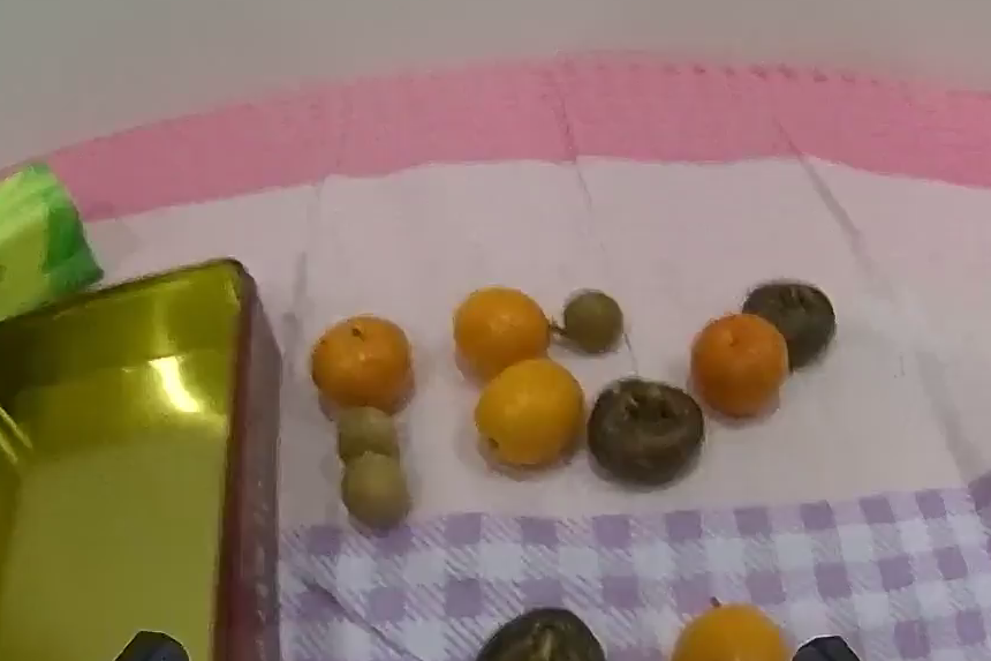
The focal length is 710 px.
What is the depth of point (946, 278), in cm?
31.2
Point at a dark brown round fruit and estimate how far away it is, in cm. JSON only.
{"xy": [647, 428], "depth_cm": 24.1}
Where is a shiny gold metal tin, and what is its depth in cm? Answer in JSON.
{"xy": [77, 475], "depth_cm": 27.2}
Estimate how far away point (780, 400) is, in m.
0.270
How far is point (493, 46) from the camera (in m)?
0.484
